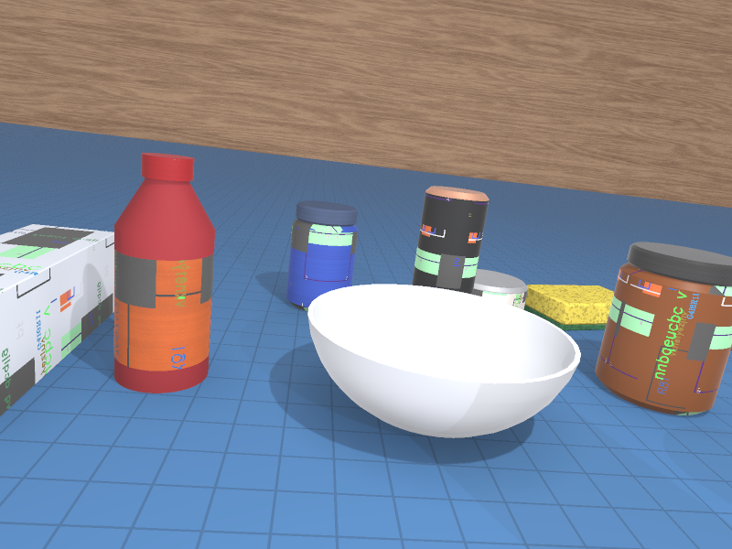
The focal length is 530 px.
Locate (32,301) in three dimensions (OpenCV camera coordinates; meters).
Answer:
(-0.193, 0.016, 0.309)

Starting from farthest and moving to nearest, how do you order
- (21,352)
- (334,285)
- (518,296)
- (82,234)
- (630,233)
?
(630,233) → (518,296) → (334,285) → (82,234) → (21,352)

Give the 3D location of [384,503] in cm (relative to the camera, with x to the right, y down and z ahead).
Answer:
(0.9, 11.0, 25.6)

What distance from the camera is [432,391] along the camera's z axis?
0.27 meters

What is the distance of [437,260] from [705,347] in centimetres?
19.8

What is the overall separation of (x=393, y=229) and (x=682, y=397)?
2.334 ft

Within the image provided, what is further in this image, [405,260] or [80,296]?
[405,260]

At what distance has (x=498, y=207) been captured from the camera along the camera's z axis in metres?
1.72

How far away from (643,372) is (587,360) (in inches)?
3.57

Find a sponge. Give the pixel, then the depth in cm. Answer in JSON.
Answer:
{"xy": [570, 306], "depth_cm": 54.2}

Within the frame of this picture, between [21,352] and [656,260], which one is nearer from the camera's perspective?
[21,352]

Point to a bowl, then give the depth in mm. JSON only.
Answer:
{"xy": [443, 349], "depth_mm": 410}

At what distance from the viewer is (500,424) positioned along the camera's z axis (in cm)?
28.6

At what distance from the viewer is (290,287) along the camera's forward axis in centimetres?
51.5

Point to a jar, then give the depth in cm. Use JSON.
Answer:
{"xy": [668, 328], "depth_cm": 37.2}

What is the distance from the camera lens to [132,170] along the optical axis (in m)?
1.49

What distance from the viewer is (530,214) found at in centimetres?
161.6

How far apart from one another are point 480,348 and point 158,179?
252 mm

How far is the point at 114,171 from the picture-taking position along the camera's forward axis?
1418 mm

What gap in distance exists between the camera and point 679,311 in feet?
1.20
